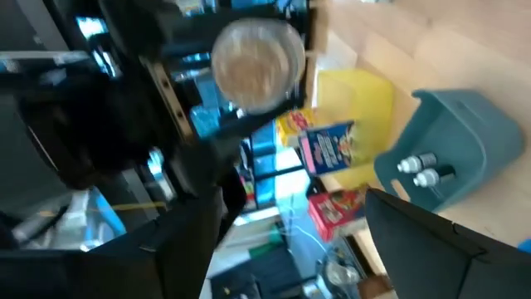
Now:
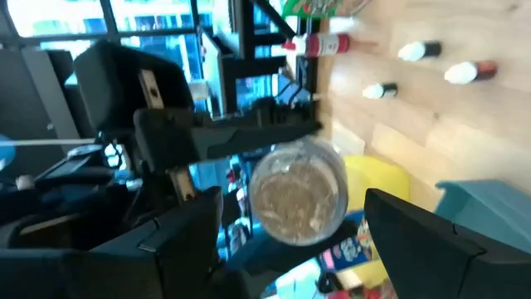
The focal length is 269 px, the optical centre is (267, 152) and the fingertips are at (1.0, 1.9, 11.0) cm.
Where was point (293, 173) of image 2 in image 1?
[244, 47]
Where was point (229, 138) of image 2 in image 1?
[193, 22]
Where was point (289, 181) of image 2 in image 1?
[241, 54]
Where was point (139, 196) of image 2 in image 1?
[121, 83]
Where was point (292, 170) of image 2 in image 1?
[243, 44]
